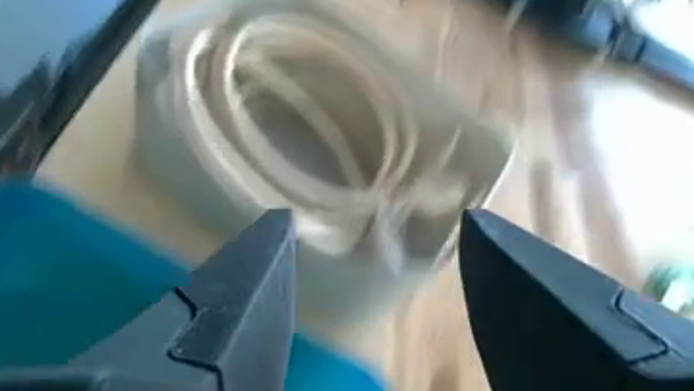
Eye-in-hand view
* **side shift to align with the white tray at (182, 95):** 8.3 centimetres left
* **fingertips to the white tray at (182, 95) along approach axis:** 20.0 centimetres
